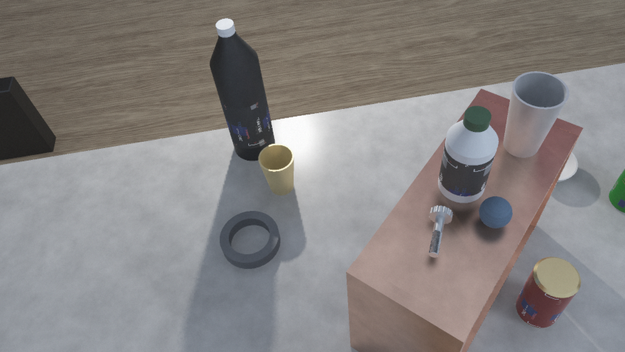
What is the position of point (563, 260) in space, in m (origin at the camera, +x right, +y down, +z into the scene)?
(0.373, 0.126, 0.785)

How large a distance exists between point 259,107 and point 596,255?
0.656 metres

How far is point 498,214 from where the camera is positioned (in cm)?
64.2

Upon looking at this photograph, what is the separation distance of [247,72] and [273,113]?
143.3 centimetres

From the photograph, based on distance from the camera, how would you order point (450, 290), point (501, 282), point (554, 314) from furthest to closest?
point (501, 282)
point (554, 314)
point (450, 290)

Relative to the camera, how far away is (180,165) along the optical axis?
111.7cm

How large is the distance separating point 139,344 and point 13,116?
162.9 centimetres

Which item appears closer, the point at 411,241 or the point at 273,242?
the point at 411,241

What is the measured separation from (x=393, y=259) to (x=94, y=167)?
74.9 cm

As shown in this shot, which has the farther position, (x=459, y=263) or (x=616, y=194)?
(x=616, y=194)

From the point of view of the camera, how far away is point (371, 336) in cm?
76.1

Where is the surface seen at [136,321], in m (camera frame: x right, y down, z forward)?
(-0.303, 0.250, 0.910)

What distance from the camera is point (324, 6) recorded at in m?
2.805

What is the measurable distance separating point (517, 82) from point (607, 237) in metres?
0.429

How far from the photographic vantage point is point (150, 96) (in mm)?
2486

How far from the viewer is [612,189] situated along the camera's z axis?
96.8 centimetres

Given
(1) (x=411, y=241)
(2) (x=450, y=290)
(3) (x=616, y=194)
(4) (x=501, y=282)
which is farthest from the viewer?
(3) (x=616, y=194)

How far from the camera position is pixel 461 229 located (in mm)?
673

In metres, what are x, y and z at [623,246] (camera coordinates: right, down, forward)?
(0.544, 0.124, 0.924)

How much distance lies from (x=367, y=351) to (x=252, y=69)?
0.510 metres

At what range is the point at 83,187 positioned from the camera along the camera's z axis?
110.0cm

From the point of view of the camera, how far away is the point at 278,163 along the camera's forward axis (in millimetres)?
1044

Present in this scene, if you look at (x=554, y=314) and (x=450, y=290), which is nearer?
(x=450, y=290)
